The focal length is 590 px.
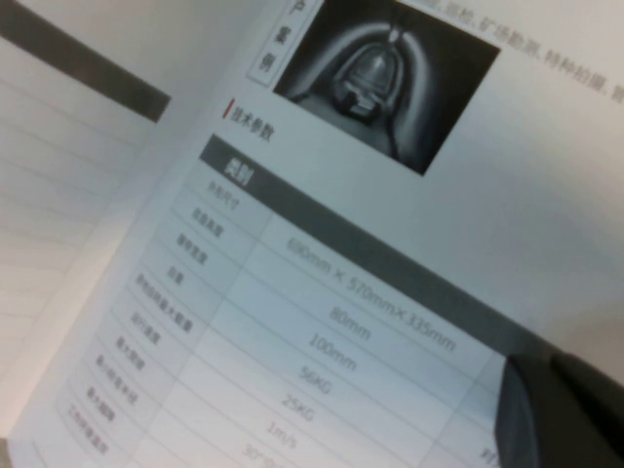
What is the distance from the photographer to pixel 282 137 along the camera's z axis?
136 millimetres

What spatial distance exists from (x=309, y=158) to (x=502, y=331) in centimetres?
7.8

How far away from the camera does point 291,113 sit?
137 millimetres

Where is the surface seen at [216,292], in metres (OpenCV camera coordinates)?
(-0.022, 0.011, 0.141)

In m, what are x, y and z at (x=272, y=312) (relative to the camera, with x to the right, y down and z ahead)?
(-0.009, 0.016, 0.143)

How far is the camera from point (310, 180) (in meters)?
0.145

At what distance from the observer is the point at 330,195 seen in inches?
5.83

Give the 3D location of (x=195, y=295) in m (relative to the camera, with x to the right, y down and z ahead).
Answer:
(-0.028, 0.012, 0.143)

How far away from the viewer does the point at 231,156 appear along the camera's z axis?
136 millimetres

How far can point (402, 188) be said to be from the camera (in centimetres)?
16.7

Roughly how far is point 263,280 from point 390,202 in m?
0.049

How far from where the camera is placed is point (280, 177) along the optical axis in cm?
13.7

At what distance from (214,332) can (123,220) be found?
0.035m

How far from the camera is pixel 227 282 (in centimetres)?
14.0

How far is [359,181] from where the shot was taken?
0.513 ft
